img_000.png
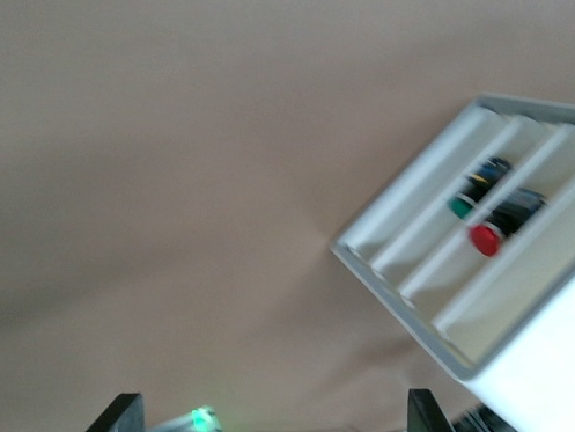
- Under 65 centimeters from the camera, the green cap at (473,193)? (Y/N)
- Y.
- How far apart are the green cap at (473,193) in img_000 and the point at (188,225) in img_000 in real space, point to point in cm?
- The point at (188,225) in img_000 lies at a distance from the green cap at (473,193) in img_000 of about 33.0 centimeters.
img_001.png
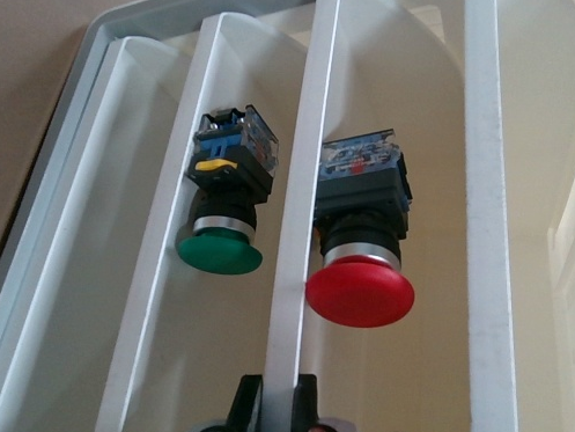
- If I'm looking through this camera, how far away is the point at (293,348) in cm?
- Relative to the camera, the point at (293,348) sits at a depth of 14.7 centimeters.
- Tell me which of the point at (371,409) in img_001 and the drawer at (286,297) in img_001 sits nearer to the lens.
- From the camera's viewpoint, the closer of the point at (371,409) in img_001 and the drawer at (286,297) in img_001 is the drawer at (286,297) in img_001.
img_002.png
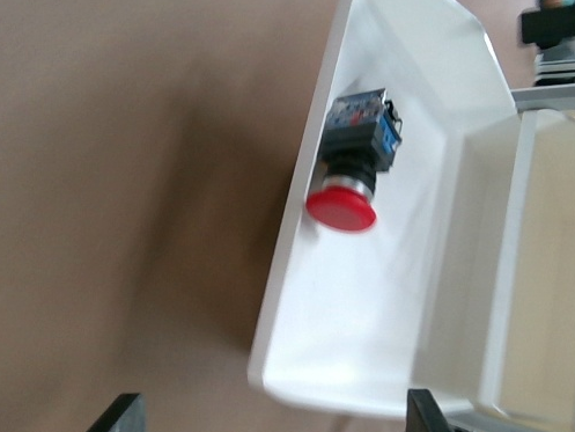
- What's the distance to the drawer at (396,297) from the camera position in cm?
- The drawer at (396,297) appears at a camera distance of 35.8 centimeters.
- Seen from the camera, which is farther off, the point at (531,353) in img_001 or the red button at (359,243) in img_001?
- From the camera's viewpoint, the farther of the point at (531,353) in img_001 and the red button at (359,243) in img_001 is the point at (531,353) in img_001.
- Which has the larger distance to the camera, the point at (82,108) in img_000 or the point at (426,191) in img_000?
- Of the point at (82,108) in img_000 and the point at (426,191) in img_000, the one with the larger depth is the point at (426,191) in img_000.
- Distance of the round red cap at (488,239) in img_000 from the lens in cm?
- The photo places the round red cap at (488,239) in img_000 at a depth of 43.5 centimeters.
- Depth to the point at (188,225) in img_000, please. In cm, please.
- The photo places the point at (188,225) in img_000 at a depth of 53.4 centimeters.
